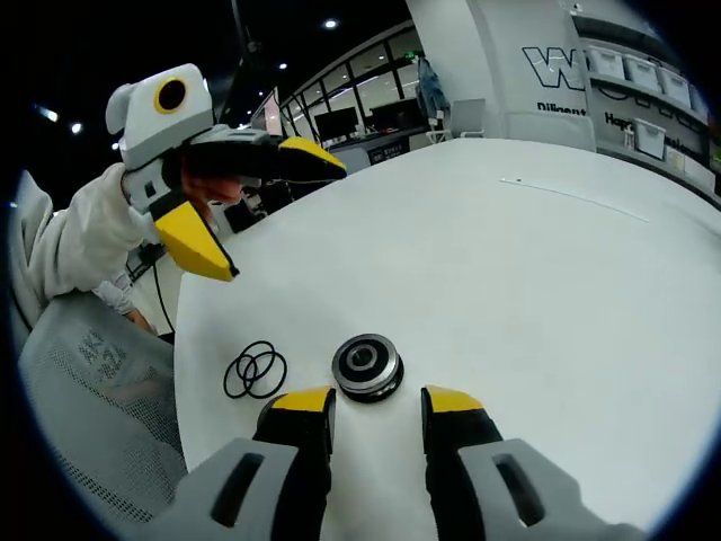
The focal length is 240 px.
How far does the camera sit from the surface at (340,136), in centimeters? The depth is 242.1 centimeters.
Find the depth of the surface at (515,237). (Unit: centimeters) 22.1 centimeters, roughly.
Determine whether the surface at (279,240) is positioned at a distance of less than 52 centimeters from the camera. yes
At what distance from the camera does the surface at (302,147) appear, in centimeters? It's about 14.5 centimeters away.
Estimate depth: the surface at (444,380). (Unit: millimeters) Maybe 130 millimeters.
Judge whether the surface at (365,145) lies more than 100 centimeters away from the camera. yes
